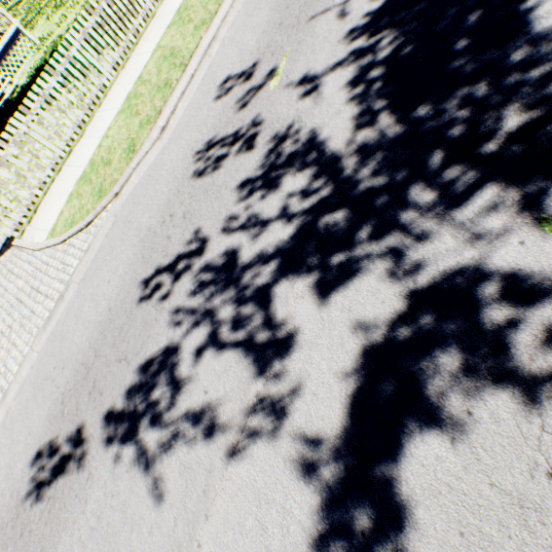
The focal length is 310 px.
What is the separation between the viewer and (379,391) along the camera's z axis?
268 cm

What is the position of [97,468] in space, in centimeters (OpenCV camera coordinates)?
(-221, 239, 383)

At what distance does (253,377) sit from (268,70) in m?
4.98

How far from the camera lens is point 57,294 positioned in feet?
19.1

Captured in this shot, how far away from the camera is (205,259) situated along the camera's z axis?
430cm

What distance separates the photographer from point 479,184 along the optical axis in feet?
9.66

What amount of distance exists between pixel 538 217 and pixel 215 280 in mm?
3363

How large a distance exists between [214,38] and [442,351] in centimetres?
759

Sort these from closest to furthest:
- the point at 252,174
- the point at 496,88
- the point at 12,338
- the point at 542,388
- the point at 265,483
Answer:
the point at 542,388 < the point at 265,483 < the point at 496,88 < the point at 252,174 < the point at 12,338

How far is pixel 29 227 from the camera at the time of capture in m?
7.52

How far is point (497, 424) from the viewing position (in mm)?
2240

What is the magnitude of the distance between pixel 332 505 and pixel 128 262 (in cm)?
443

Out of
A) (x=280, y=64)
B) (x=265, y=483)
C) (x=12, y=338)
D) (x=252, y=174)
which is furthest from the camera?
(x=12, y=338)

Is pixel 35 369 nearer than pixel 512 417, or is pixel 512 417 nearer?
pixel 512 417

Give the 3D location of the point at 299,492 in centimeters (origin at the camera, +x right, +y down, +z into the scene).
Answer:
(20, 188, 268)

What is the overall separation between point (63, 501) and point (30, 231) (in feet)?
20.1

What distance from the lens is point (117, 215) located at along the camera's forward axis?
588 centimetres

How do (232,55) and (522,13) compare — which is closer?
(522,13)

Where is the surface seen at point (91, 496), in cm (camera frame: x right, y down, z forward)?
(-223, 266, 372)

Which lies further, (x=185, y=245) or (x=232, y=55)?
(x=232, y=55)

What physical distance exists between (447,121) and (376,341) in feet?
8.12

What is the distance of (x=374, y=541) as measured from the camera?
7.60ft

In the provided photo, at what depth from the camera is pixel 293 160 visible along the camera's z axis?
4.23m
